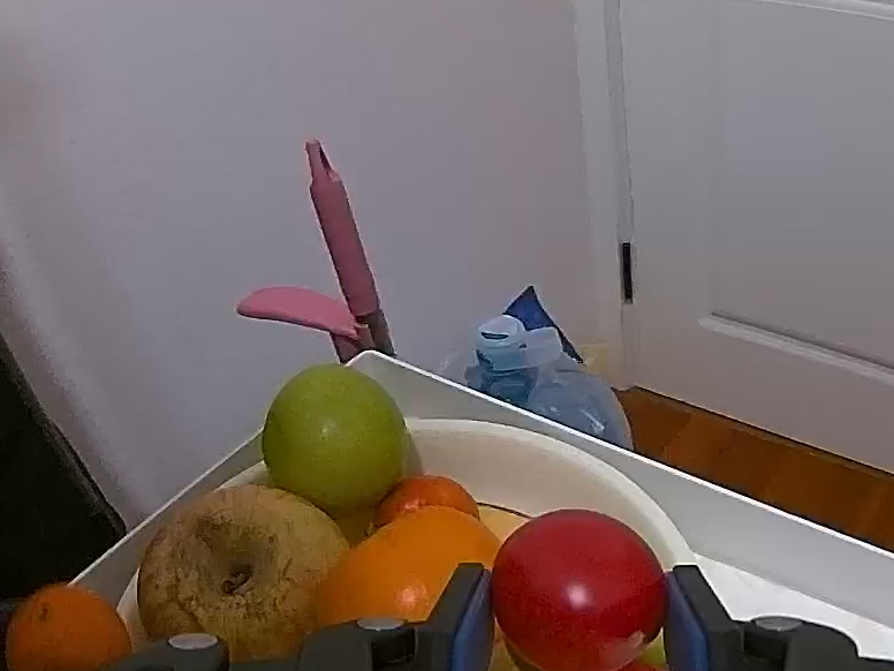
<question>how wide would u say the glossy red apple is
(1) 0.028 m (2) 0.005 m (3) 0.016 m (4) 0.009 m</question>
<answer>(1)</answer>
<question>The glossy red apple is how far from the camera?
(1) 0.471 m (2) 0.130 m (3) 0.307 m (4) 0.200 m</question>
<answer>(2)</answer>
